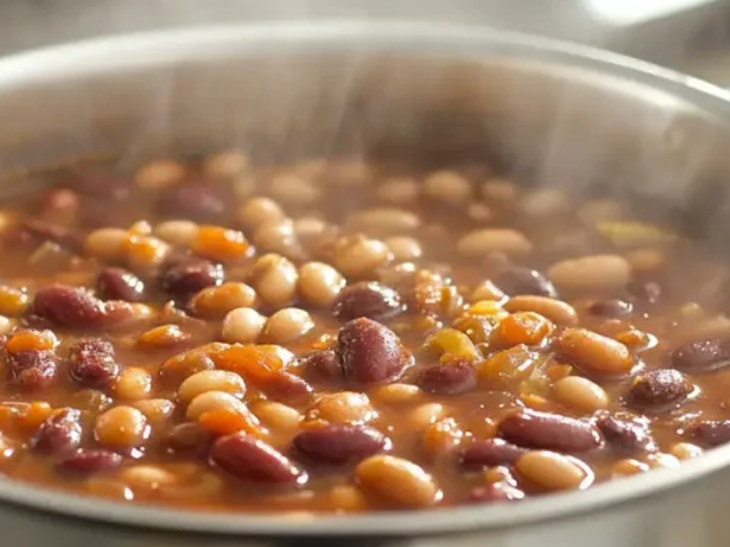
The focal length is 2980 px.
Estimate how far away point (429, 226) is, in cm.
62.5
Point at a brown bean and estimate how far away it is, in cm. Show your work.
Pixel: (549, 432)
Edge pixels: (498, 423), (602, 441)
Apparent size = sqrt((602 - 498)^2 + (441 - 423)^2) = 106 px
Physical size: about 1.9 cm
Distance = focal length * physical size / apparent size = 2980 * 1.9 / 106 = 53.4 cm
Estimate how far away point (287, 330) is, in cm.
57.2
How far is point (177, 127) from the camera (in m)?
0.622
